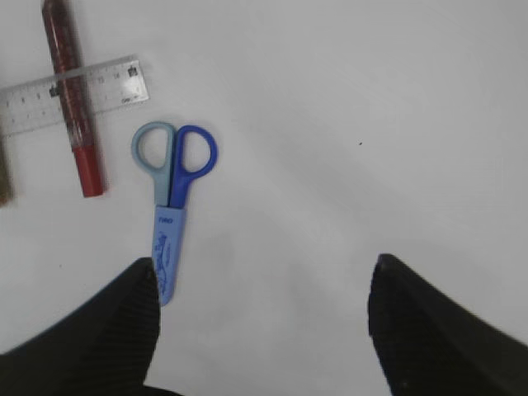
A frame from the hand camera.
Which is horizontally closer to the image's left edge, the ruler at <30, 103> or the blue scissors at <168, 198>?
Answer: The ruler
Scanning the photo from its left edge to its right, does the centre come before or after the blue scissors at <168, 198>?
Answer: After
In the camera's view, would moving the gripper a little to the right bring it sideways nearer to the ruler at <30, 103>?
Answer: No
